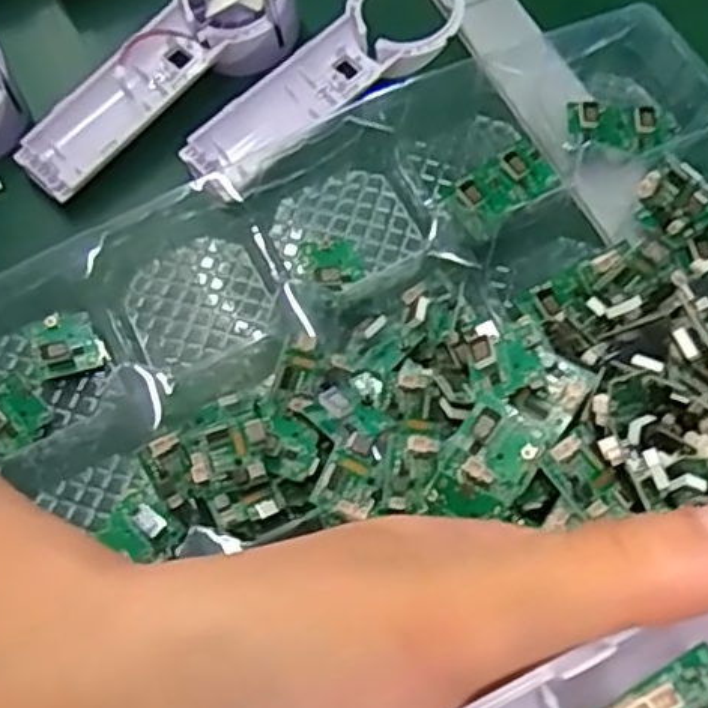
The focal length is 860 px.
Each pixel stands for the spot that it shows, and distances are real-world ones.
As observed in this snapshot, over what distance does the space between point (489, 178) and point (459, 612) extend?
314mm

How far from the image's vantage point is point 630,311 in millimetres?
365

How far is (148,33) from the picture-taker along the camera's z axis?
17.75 inches

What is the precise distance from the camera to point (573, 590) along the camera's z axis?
0.441ft

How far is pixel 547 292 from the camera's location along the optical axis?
38.7cm

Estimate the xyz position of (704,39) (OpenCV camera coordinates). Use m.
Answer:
(0.337, -0.304, 0.845)

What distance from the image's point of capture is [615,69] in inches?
18.65

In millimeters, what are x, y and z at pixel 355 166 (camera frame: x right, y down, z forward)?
(0, -93, 426)

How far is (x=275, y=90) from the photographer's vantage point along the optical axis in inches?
18.06

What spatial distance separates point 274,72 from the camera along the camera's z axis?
1.501 feet

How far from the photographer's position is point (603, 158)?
43.1cm

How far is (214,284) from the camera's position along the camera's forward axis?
1.336 feet

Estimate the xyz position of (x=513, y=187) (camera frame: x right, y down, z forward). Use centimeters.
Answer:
(7.6, -8.0, 41.8)
